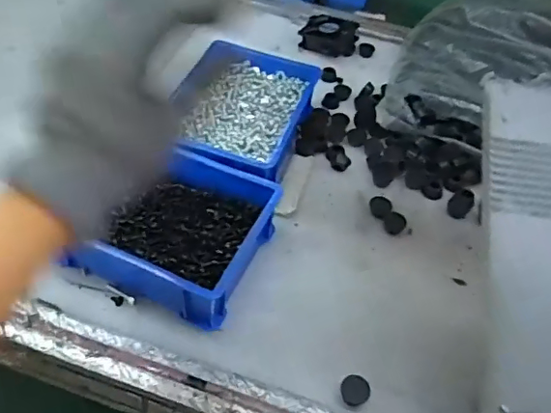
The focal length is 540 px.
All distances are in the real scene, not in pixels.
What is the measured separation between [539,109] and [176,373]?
37.0 cm

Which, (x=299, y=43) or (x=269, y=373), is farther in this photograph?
(x=299, y=43)

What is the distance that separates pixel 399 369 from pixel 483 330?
8.6cm

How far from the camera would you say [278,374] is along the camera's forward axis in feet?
1.542

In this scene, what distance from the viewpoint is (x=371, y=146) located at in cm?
65.7

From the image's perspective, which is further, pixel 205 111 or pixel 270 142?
pixel 205 111

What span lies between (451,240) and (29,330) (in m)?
0.429

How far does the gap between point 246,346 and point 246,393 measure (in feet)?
0.146

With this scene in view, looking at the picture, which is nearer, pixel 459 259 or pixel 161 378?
pixel 161 378

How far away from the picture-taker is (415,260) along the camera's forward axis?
1.854 ft

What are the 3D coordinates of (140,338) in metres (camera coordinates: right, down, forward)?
(-0.120, 0.117, 0.479)

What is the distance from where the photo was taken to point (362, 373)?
0.475m

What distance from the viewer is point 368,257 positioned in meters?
0.550

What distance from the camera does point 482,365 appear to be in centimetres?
48.2

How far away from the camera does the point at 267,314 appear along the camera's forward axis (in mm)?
509

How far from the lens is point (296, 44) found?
2.596 ft

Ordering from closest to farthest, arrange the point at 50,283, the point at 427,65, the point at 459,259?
the point at 50,283, the point at 459,259, the point at 427,65

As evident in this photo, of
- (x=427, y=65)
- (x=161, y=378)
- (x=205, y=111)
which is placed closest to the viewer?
(x=161, y=378)

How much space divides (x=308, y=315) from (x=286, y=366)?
0.180 feet

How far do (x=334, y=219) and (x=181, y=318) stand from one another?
195 millimetres

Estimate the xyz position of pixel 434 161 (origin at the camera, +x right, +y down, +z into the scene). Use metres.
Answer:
(0.186, -0.053, 0.630)

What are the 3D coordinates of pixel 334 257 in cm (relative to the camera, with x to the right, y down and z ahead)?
(6.0, 5.2, 54.7)

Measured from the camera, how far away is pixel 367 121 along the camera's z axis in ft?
2.233
